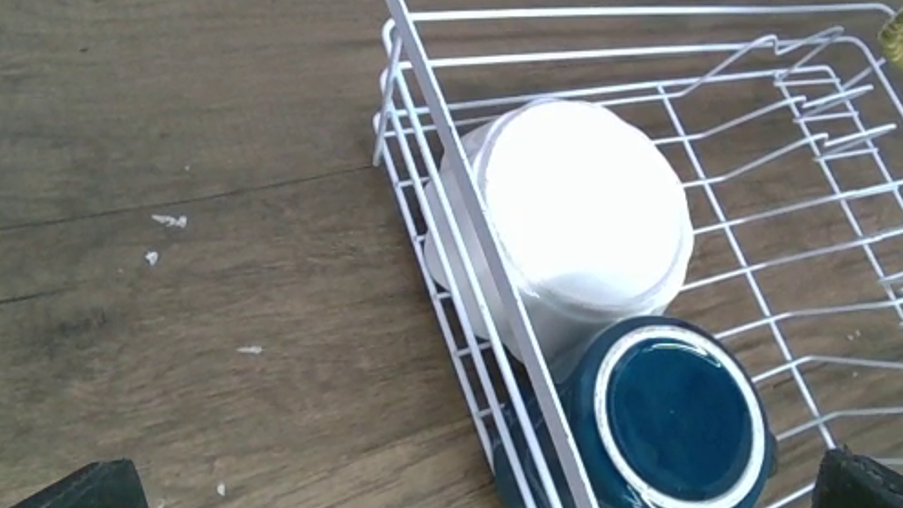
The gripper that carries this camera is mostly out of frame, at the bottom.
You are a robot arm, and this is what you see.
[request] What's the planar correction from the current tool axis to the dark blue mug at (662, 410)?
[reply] 6.9 centimeters right; 9.5 centimeters down.
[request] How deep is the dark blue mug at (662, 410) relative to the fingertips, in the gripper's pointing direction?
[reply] 14.1 centimeters.
